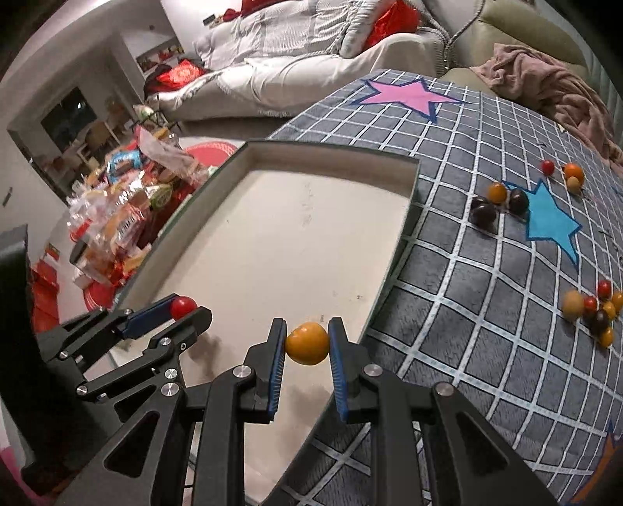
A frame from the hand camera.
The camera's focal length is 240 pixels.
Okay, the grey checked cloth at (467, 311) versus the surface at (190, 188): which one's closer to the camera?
The grey checked cloth at (467, 311)

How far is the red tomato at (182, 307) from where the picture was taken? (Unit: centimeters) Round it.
16 cm

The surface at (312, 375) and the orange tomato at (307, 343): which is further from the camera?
The surface at (312, 375)

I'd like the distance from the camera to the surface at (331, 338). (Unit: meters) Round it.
0.10 m

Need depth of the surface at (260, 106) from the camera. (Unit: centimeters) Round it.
120 cm

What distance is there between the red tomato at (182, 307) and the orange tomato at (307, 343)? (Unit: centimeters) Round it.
10 cm

